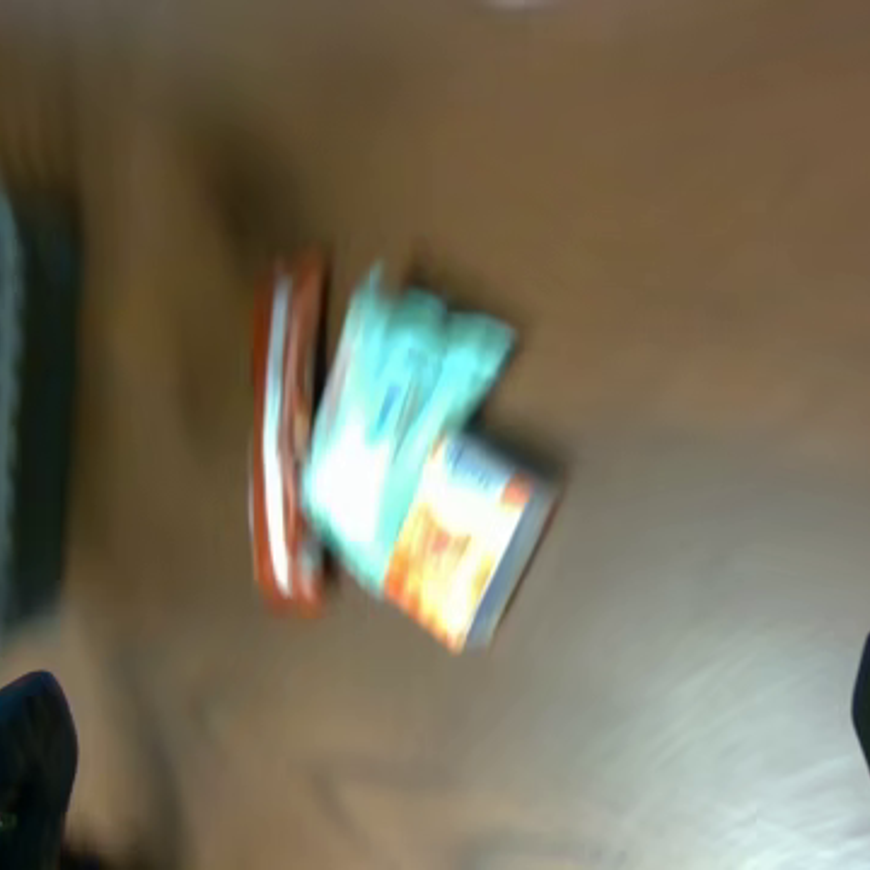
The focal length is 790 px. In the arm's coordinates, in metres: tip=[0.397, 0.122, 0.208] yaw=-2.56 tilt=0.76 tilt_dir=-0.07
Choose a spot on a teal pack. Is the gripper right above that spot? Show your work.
Teal pack: pixel (424, 354)
Where the gripper would land: (825, 537)
Error right in the picture ≈ -0.146 m
Error up in the picture ≈ 0.069 m
Picture right, in the arm's axes = (cos(yaw), sin(yaw)) = (cos(-2.56), sin(-2.56)) = (-0.836, -0.549)
Picture up, in the arm's axes = (-sin(yaw), cos(yaw)) = (0.549, -0.836)
Move = error right × picture right + error up × picture up = -0.146 × (-0.836, -0.549) + 0.069 × (0.549, -0.836) = (0.160, 0.022) m
Target = tip + move = (0.397, 0.122) + (0.160, 0.022) = (0.557, 0.144) m
Distance to move = √(0.160² + 0.022²) = 0.162 m
Lined up (within 0.02 m)? 0.162 ≥ 0.02, so no
